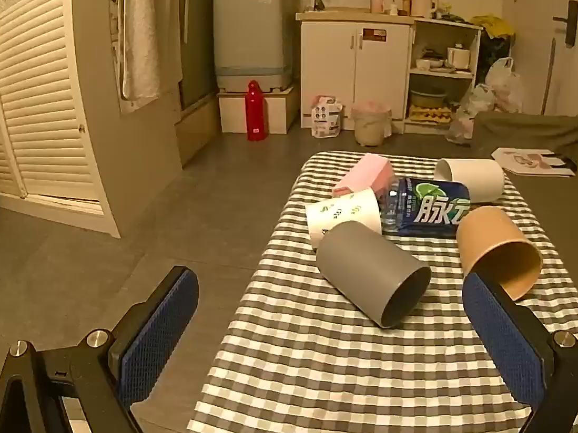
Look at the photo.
To move the brown paper cup located at (509, 260) farther from the frame's centre, would a right or left pan of the camera help? left
Which side of the grey cup located at (383, 279) is the brown paper cup located at (509, 260) on, left or right? right
Is less or more of the grey cup located at (383, 279) found on the photo's right half than on its left half? more
